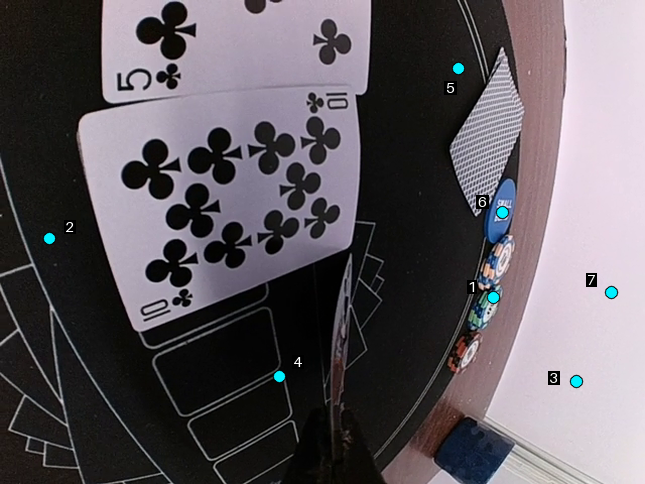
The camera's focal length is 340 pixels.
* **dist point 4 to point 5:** 0.16 m
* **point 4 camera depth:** 0.13 m
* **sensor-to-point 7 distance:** 0.34 m
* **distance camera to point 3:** 0.40 m
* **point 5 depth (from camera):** 0.15 m
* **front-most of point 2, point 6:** point 2
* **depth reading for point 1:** 0.25 m
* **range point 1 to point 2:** 0.28 m
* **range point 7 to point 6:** 0.29 m
